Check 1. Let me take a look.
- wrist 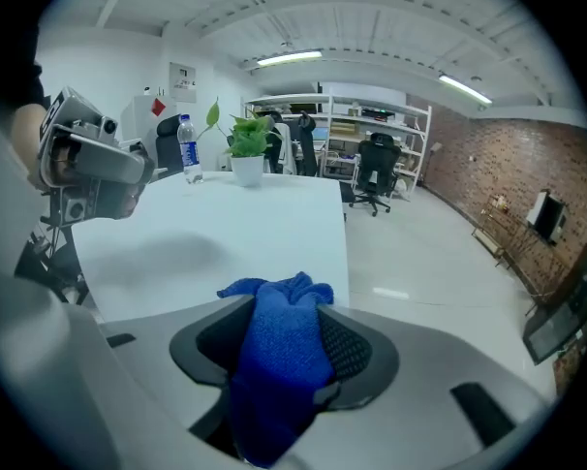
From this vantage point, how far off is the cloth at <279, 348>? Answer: Approximately 0.078 m
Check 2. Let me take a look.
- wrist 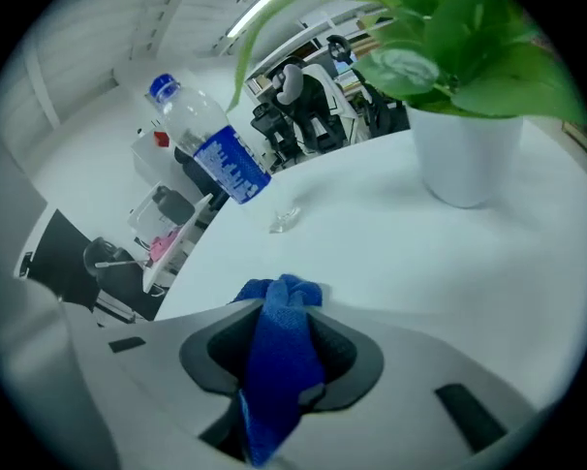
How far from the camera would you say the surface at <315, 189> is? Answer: Approximately 0.224 m
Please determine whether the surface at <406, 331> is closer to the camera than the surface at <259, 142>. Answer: Yes
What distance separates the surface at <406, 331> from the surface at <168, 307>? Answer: Approximately 0.431 m
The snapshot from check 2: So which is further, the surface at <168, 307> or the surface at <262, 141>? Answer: The surface at <262, 141>
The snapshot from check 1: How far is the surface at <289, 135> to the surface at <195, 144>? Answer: Approximately 1.214 m
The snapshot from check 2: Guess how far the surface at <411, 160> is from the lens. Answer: Approximately 0.150 m
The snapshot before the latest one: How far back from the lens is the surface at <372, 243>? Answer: Approximately 1.522 m
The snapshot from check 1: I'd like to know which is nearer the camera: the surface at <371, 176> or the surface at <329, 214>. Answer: The surface at <329, 214>
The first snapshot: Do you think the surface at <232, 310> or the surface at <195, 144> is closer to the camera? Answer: The surface at <232, 310>
